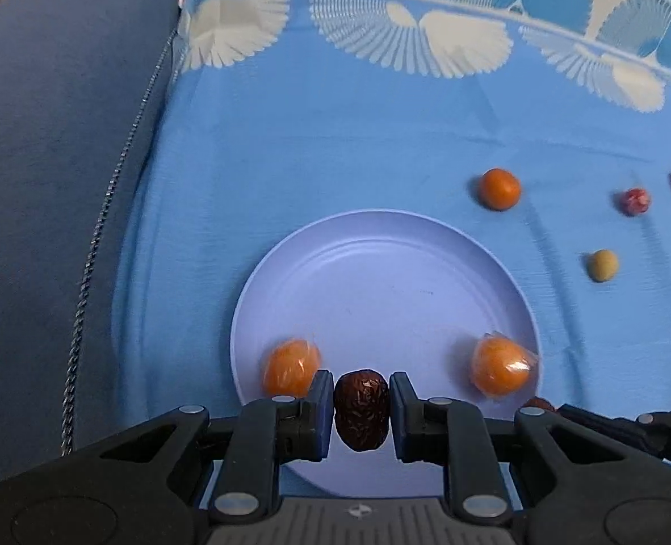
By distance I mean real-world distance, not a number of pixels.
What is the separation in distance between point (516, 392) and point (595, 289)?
137mm

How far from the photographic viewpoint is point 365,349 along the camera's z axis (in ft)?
0.896

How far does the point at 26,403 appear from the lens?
162 millimetres

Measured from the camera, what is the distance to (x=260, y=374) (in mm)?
249

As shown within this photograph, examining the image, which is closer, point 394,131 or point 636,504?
point 636,504

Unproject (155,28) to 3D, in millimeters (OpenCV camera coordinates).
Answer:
(-190, -251, 354)

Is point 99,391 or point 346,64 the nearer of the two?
point 99,391

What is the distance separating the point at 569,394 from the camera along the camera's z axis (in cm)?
26.3

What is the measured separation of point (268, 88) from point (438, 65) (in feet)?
0.664

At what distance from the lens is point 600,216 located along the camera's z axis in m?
0.352

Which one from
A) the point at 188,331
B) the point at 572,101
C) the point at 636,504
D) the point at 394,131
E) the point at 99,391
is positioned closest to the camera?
the point at 636,504

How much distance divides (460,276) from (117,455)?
0.265 metres

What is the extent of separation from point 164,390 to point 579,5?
723 mm

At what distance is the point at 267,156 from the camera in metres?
0.362

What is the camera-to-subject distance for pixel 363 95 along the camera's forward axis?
1.358 ft

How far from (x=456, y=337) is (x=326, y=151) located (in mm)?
201

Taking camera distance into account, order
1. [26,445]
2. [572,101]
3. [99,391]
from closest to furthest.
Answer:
[26,445] < [99,391] < [572,101]

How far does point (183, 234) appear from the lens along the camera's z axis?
30.8 centimetres

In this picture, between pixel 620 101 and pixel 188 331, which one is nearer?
pixel 188 331

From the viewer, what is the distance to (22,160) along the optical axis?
0.607ft

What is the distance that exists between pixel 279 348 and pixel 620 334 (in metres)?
0.271

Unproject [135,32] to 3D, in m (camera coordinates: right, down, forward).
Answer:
(-0.188, -0.219, 0.311)

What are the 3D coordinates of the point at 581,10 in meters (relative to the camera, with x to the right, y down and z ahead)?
(0.374, -0.413, 0.480)
